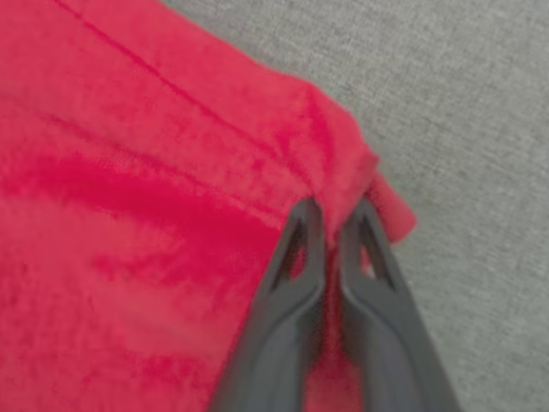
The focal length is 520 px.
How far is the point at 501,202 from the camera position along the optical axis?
0.518 feet

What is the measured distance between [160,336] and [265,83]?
0.081 meters

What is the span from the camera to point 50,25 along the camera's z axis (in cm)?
16.6

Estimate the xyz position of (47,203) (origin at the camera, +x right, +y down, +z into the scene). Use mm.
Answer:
(-68, -1, 161)

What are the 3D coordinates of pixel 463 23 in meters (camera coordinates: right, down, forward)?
(0.063, -0.061, 0.164)

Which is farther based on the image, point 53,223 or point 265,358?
point 53,223

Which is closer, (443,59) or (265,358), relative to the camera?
(265,358)

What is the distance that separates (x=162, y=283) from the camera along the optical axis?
0.158m

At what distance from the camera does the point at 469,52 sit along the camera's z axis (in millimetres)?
163

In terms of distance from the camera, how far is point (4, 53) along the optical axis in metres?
0.165

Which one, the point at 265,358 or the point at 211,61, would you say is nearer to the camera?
the point at 265,358

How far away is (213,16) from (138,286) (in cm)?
8.7

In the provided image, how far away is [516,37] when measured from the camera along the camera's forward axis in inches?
6.44

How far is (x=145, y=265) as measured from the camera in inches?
6.25

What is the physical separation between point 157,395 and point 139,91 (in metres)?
0.091

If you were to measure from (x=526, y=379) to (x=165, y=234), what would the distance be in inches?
4.68

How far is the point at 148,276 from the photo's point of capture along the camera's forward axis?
0.159 m

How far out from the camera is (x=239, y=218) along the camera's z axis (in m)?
0.155

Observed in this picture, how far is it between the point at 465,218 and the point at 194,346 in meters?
0.091

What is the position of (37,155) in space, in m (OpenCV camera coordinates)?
(-0.071, -0.016, 0.162)
